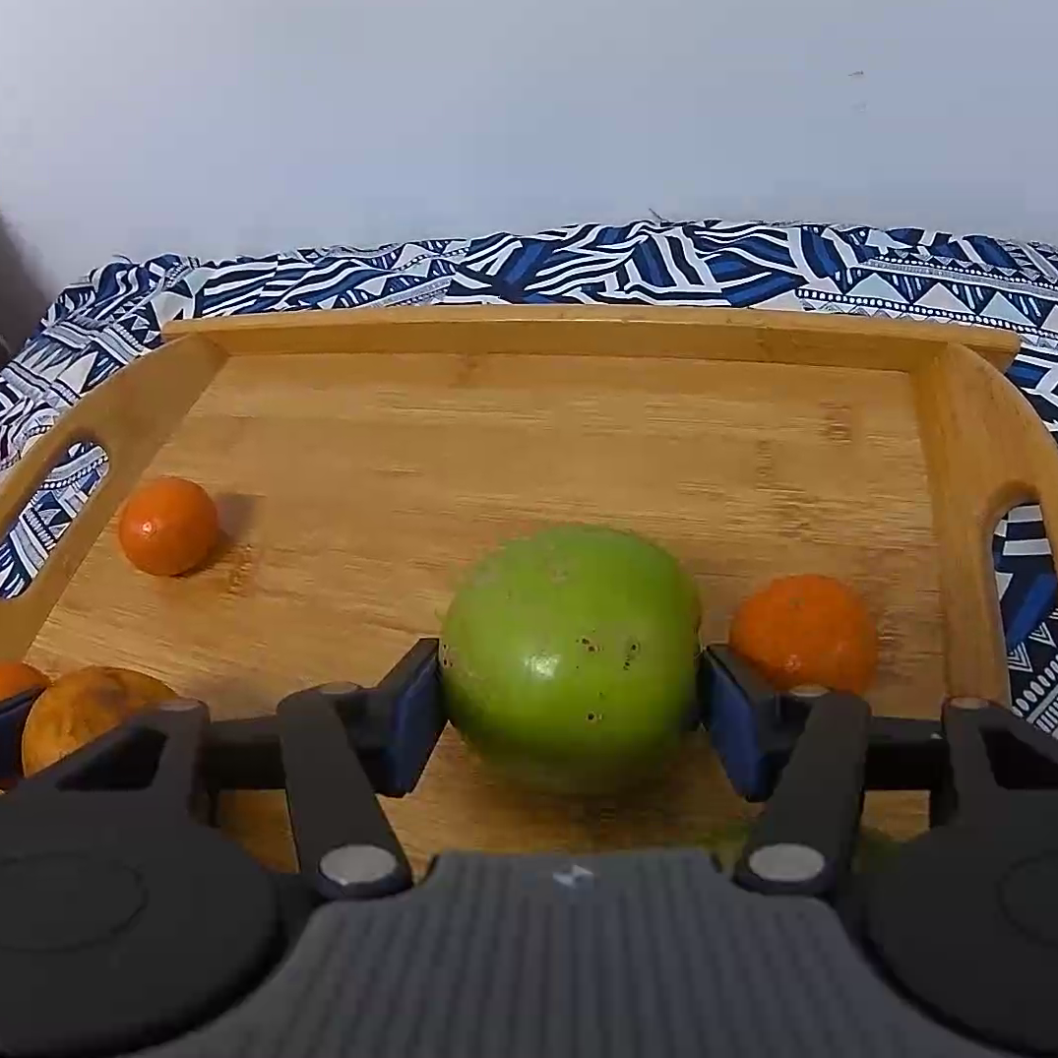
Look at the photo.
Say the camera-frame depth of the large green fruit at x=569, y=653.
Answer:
11.6 cm
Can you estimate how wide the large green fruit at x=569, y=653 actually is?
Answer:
4.5 cm
